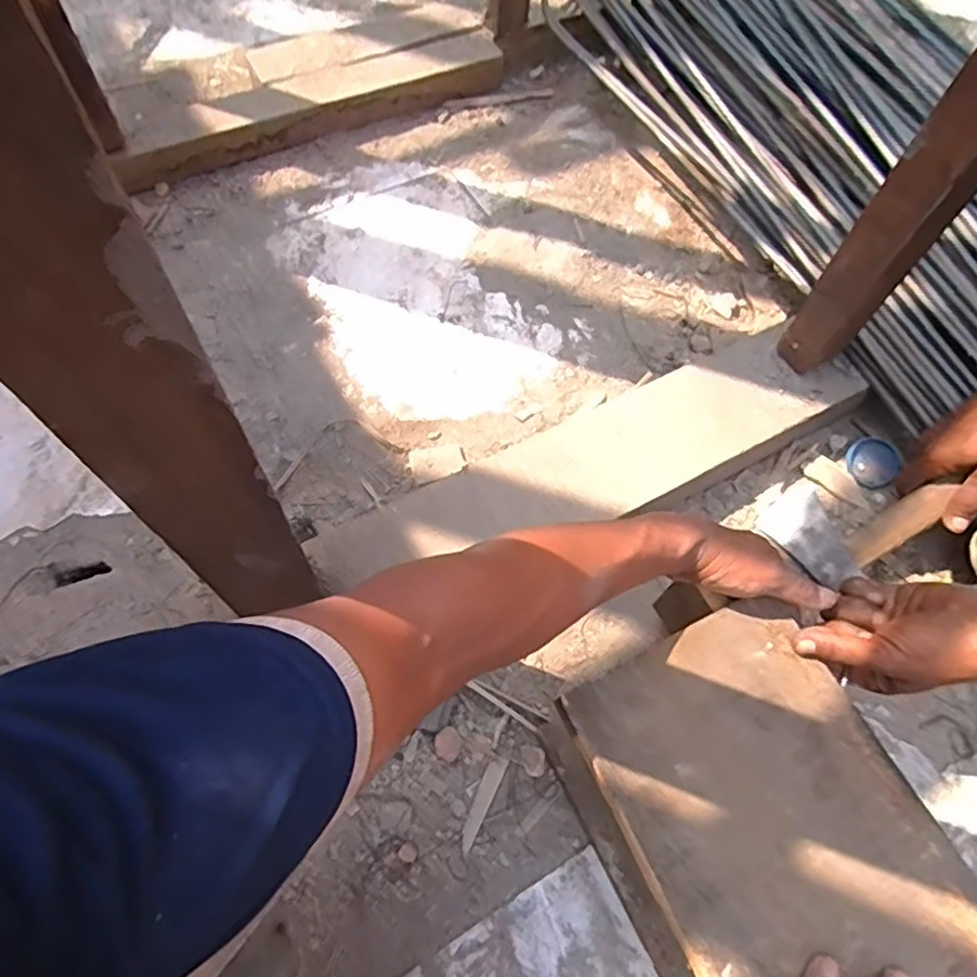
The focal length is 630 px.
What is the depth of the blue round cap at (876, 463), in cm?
69.9
